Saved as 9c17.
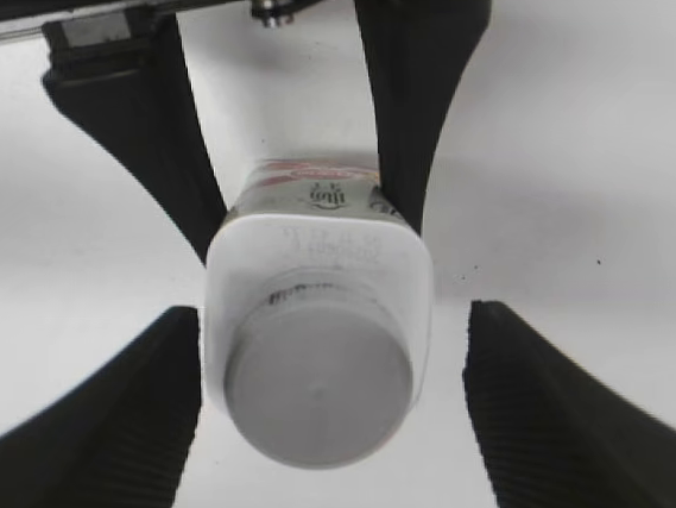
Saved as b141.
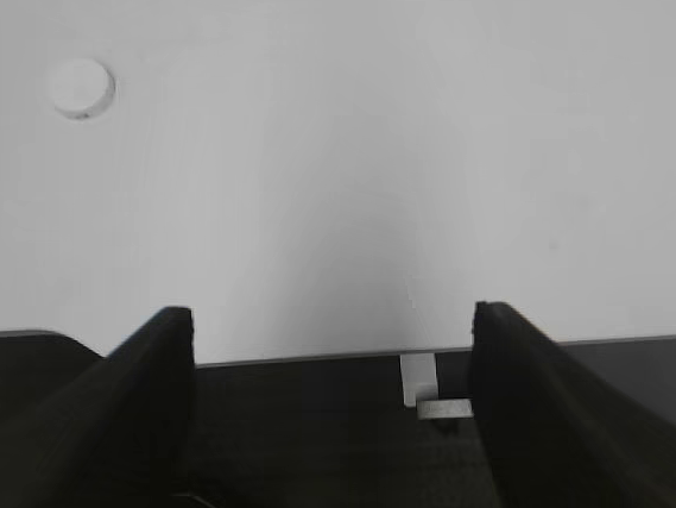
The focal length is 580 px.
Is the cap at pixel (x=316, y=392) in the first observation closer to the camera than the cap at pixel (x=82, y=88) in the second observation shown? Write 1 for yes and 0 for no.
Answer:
1
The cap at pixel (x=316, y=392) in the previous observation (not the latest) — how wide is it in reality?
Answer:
approx. 3.6 cm
